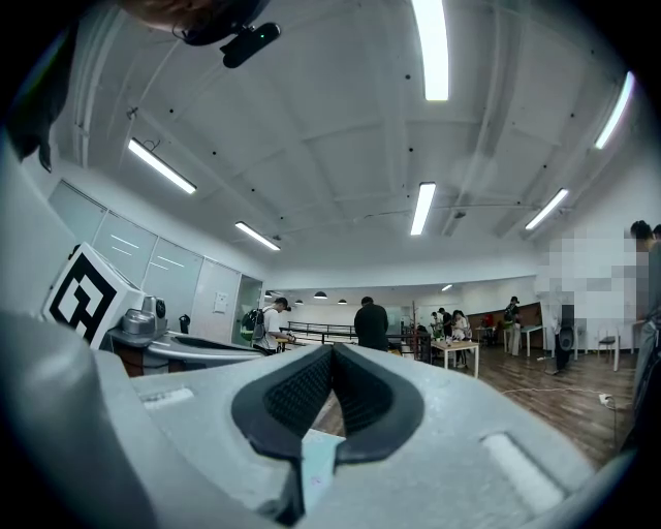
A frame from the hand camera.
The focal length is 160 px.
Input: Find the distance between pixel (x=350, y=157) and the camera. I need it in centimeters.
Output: 215.0
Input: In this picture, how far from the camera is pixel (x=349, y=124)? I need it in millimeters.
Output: 1650
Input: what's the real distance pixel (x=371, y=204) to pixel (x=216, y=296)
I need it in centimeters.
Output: 393.3
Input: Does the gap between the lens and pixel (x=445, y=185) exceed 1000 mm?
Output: yes
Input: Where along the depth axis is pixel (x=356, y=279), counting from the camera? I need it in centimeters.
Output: 390.5
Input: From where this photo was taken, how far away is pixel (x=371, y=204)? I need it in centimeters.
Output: 310.4
